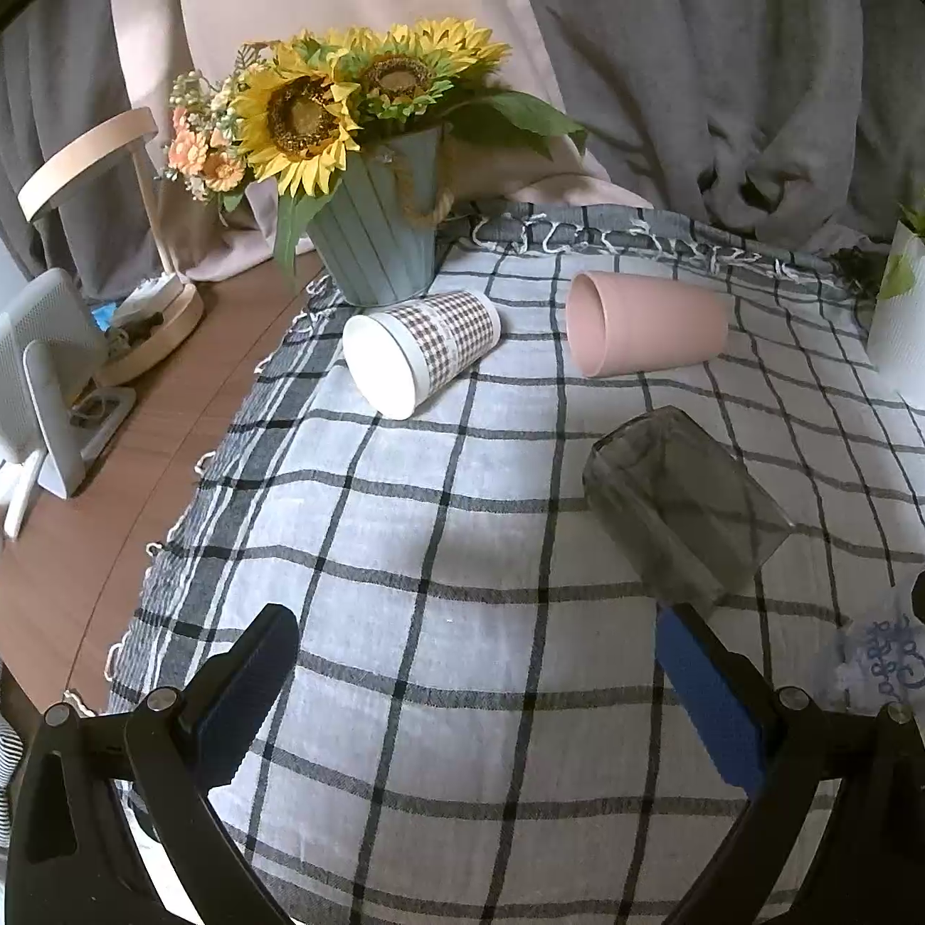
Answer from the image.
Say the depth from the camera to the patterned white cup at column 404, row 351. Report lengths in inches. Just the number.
9.6
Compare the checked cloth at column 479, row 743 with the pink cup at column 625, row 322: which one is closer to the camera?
checked cloth
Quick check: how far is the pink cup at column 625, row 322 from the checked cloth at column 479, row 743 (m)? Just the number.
0.246
